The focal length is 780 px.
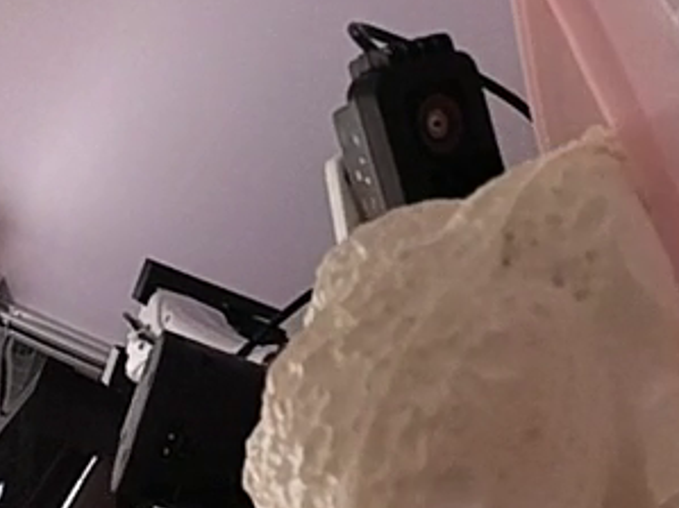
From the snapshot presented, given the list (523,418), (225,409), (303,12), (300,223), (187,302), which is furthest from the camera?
(300,223)

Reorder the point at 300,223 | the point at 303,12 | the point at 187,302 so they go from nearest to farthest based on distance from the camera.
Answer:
the point at 187,302, the point at 303,12, the point at 300,223

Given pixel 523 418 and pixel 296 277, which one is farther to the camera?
pixel 296 277

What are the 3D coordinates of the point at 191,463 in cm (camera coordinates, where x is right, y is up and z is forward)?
(-4.6, -6.3, 23.0)

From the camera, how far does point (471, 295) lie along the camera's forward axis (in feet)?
0.27

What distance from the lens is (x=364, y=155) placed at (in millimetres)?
187

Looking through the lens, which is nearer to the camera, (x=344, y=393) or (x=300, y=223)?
(x=344, y=393)

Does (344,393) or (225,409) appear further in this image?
(225,409)

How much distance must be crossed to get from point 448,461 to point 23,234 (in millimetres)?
919

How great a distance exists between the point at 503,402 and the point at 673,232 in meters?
0.04

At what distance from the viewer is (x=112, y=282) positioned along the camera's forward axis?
0.90 m

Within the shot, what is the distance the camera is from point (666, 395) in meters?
0.09

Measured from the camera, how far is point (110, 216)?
0.87 metres

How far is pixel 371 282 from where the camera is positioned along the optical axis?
0.09 m

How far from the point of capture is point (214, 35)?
0.76m

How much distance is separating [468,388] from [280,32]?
0.71m

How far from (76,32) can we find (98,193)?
181 mm

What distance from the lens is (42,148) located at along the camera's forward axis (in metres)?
0.85

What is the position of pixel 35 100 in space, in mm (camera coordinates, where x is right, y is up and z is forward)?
(-344, 168, 826)

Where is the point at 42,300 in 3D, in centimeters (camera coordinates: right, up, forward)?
(-37.4, -5.8, 93.7)

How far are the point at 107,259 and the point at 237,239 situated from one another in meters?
0.17

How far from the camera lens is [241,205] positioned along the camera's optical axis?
83.0cm
